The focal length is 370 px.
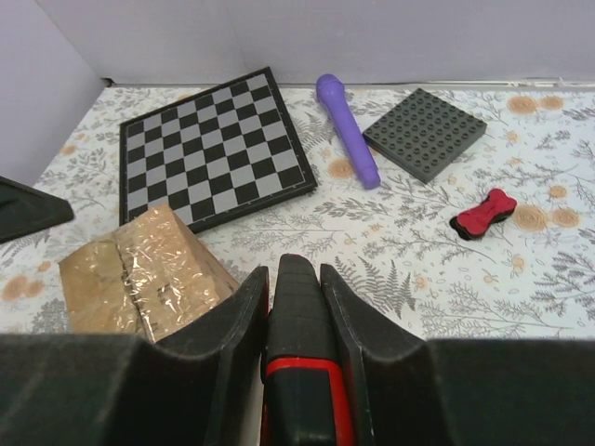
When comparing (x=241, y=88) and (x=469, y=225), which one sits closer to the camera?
(x=469, y=225)

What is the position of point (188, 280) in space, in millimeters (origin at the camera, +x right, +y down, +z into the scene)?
(-80, 39, 266)

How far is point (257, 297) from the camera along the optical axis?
0.108 meters

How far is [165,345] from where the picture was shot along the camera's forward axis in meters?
0.073

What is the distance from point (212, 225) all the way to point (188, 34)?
1.306ft

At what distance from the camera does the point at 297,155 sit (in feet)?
1.871

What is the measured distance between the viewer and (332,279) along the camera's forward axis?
0.411ft

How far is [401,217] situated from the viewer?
0.498 metres

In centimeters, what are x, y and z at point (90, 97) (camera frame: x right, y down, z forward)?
(-48.9, -30.7, 85.4)

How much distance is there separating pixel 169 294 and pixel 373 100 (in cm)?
50.0

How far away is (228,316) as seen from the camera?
0.092 m

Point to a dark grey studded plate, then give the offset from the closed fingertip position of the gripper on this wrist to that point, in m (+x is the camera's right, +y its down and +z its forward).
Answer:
[426, 132], offset (0.190, -0.158, 0.385)

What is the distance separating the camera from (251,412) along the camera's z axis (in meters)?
0.094

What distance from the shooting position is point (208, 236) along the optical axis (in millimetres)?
554

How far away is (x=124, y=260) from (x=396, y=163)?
1.317ft

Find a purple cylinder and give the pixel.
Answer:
(350, 130)

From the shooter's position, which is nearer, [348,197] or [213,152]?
[348,197]

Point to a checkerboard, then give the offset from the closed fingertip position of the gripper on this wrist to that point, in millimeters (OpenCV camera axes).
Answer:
(214,149), offset (-140, -151, 469)

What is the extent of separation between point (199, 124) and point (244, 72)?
159 millimetres

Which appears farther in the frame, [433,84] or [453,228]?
[433,84]
